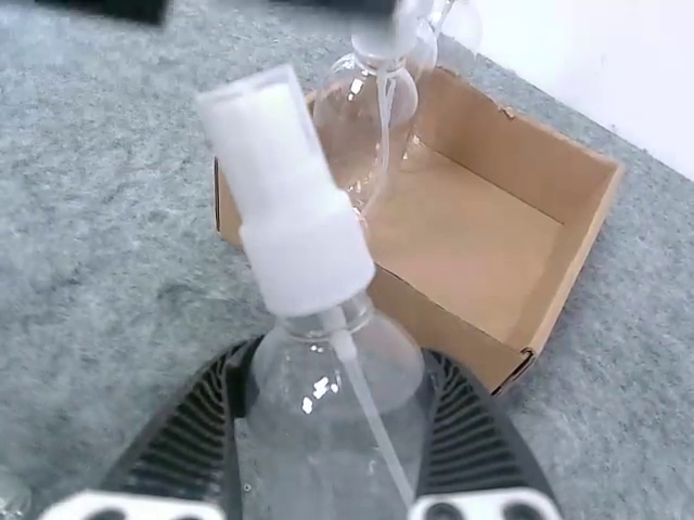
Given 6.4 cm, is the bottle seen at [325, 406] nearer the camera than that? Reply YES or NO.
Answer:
NO.
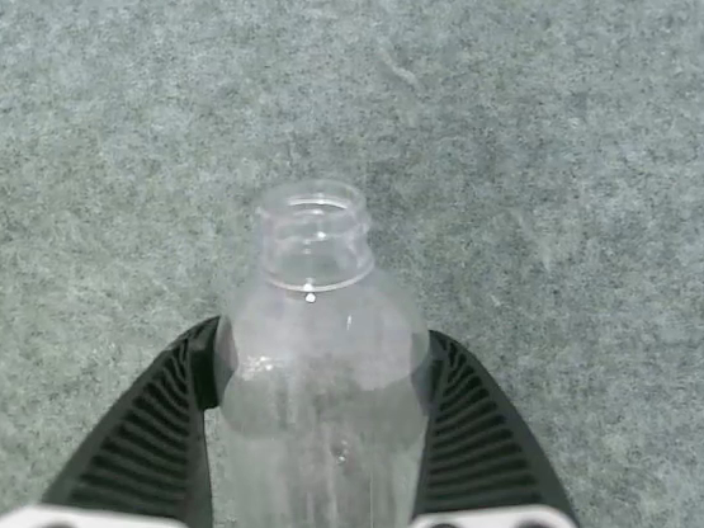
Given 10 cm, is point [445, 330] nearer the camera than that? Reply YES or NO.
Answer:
NO.
